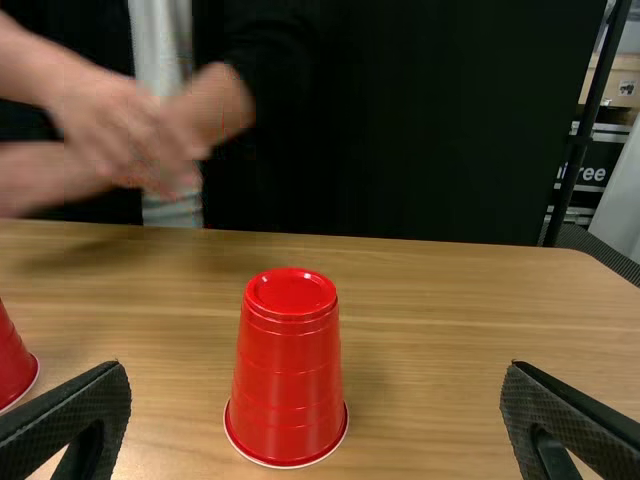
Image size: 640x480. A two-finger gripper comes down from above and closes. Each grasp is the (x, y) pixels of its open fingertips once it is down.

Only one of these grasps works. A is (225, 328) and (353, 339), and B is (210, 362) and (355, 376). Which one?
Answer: A

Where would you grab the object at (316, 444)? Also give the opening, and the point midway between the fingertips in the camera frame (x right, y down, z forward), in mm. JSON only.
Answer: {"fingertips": [[223, 332], [354, 335]], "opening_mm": 89, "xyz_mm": [-16, 63, 265]}

